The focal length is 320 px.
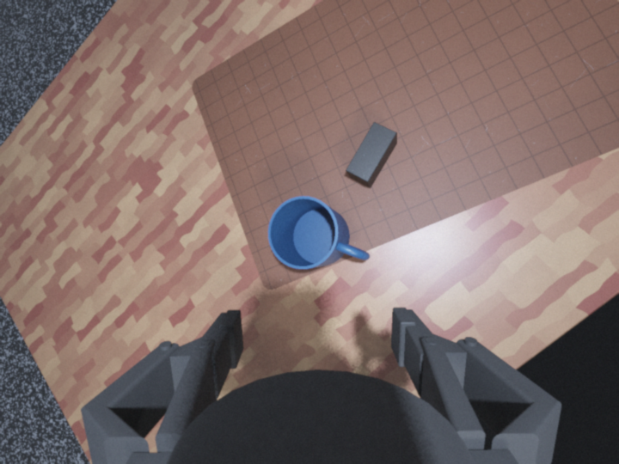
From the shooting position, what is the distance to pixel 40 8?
1.79 m

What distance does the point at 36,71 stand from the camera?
1.77 m

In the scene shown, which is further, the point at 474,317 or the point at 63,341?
the point at 63,341

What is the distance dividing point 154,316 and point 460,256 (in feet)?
1.55

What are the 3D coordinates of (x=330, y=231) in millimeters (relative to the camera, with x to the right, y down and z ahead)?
(30, -1, 445)

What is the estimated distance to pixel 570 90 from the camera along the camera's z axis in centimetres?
38.2

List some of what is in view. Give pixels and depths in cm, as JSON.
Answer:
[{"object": "mug", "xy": [309, 235], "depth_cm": 45.3}, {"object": "box", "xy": [372, 155], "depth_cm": 39.7}]

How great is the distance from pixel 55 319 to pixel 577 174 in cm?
83.2

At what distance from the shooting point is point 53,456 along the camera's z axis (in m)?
1.55

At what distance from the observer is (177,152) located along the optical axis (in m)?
0.53

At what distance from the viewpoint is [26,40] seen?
1805 mm

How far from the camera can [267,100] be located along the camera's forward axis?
0.49 meters

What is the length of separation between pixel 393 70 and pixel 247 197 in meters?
0.28

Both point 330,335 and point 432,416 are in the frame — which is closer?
point 432,416

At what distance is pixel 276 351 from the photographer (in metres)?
0.46

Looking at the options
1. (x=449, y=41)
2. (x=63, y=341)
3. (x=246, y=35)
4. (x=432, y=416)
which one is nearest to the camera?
(x=432, y=416)

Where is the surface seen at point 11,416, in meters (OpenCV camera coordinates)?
(-1.542, 0.955, 1.644)

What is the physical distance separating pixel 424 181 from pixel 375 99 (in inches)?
5.35
